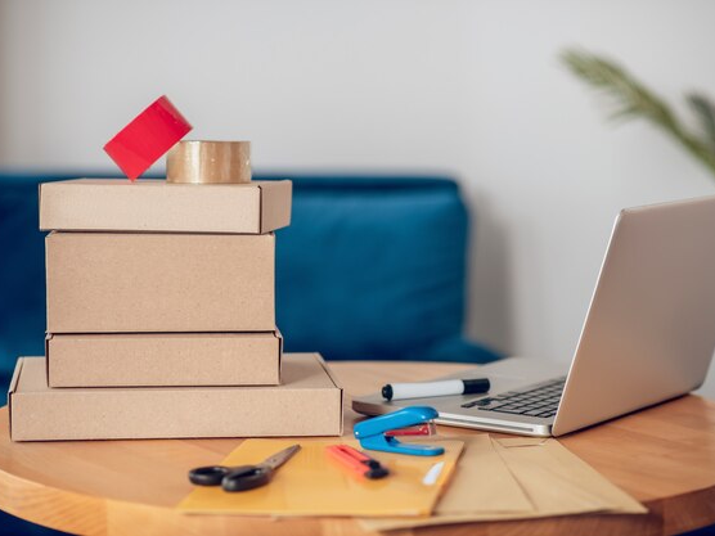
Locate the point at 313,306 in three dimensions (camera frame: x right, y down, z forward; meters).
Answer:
(-0.10, 0.09, 2.32)

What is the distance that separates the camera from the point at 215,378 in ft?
3.51

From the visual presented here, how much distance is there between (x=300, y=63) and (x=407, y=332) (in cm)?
76

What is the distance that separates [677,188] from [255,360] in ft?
5.84

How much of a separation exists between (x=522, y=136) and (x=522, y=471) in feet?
5.93

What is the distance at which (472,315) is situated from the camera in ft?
9.04

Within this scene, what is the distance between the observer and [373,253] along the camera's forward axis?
2.34 metres

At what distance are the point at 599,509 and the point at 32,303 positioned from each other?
1685 mm

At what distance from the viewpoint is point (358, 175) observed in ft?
8.00

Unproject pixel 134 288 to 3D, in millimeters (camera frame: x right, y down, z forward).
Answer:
(-228, 21, 1063)

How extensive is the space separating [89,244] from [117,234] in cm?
3

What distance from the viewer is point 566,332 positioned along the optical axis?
8.85 feet

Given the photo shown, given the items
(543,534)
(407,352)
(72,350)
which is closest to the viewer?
(543,534)

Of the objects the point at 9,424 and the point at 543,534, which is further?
the point at 9,424

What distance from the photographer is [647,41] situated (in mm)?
2585

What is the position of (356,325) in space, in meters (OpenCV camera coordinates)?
(0.00, 0.13, 2.33)

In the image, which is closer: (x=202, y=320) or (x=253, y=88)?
(x=202, y=320)

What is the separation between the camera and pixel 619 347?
43.2 inches

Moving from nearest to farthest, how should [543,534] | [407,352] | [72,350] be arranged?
[543,534], [72,350], [407,352]

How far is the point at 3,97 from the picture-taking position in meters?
2.56

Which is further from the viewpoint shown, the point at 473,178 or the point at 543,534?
the point at 473,178

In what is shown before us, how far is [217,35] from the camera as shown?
2.59 metres

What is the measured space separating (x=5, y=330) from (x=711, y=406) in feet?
5.05
